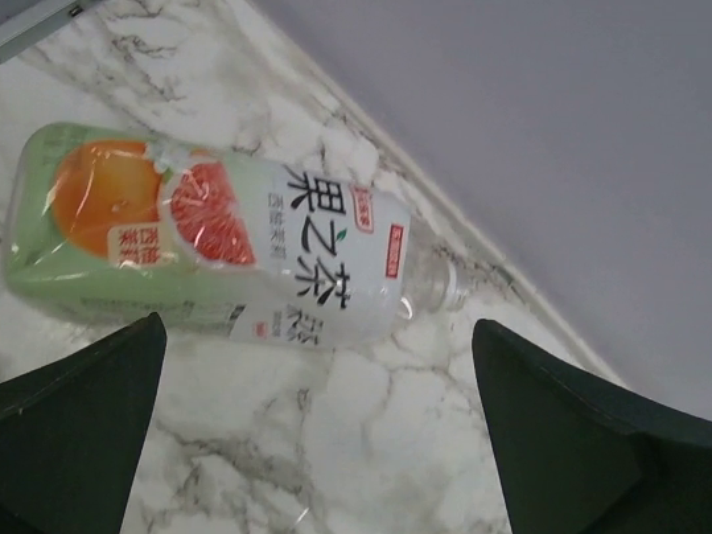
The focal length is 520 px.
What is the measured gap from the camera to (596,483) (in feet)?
0.258

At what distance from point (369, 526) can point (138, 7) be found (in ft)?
1.119

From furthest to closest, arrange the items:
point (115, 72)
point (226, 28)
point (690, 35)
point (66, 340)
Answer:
point (226, 28), point (115, 72), point (66, 340), point (690, 35)

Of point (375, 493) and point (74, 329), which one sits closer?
point (74, 329)

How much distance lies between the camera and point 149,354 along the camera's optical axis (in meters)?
0.136

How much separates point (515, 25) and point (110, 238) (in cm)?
20.8

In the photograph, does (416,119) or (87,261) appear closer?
(87,261)

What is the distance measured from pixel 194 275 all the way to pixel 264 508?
0.145 metres

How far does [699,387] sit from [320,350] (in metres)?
0.258

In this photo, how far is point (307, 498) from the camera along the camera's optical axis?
29.1 cm

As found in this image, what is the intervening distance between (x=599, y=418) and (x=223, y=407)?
0.782 feet

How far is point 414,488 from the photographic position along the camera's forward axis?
0.315 m

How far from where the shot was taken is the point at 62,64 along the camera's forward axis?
28.8cm

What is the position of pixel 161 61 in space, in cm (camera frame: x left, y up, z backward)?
(11.8, 12.5, -30.9)

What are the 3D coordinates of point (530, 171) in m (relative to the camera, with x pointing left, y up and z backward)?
(-0.103, 0.057, -0.309)

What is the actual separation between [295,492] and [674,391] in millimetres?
275

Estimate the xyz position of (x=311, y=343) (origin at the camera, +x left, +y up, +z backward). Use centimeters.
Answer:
(2.5, -4.2, -28.5)

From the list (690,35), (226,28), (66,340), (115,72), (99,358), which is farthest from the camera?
(226,28)

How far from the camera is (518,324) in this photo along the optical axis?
0.367 m

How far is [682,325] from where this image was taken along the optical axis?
0.320 metres

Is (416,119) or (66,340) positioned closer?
(66,340)

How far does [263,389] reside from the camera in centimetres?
29.4

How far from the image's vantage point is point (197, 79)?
31.5 cm
